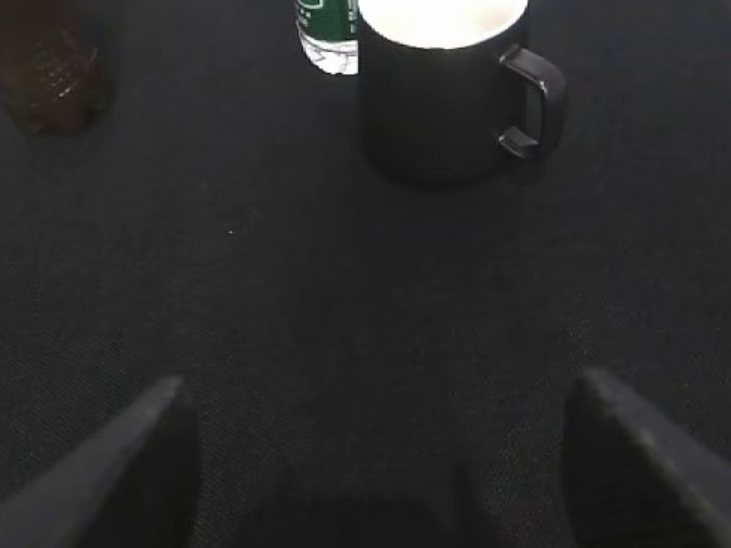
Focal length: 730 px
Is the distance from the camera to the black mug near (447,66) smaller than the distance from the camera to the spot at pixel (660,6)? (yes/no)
yes
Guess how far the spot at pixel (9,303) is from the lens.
approximately 32.2 cm
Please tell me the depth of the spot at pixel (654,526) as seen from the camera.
approximately 8.5 cm
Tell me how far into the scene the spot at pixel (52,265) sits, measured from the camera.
approximately 33.3 cm
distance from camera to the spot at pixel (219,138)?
approximately 37.1 cm
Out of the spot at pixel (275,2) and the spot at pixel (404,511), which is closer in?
the spot at pixel (404,511)
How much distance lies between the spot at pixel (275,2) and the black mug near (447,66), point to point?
approximately 18.5 cm
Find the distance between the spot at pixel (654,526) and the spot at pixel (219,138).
approximately 32.1 cm
